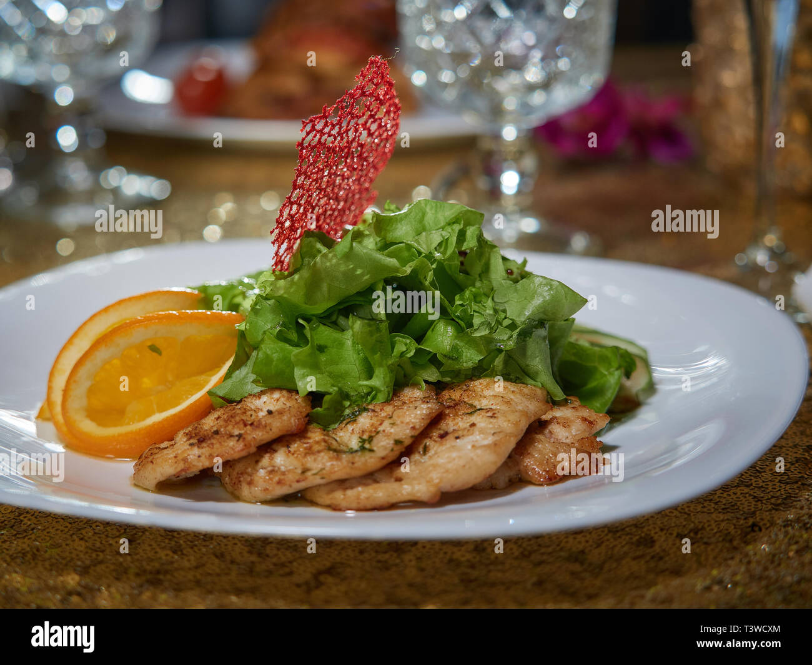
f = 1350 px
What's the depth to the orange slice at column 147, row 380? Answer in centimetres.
Estimated at 44.8 cm.
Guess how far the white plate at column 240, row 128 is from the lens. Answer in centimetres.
It's roughly 82.5 cm from the lens.
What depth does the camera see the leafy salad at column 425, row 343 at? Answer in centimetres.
The depth is 43.3 cm.
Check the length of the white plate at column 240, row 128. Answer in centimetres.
I'd guess 23.8 cm.
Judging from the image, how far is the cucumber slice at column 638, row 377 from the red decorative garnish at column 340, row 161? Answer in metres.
It comes to 0.126 m.
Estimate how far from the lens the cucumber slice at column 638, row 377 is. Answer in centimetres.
46.3 cm from the camera.
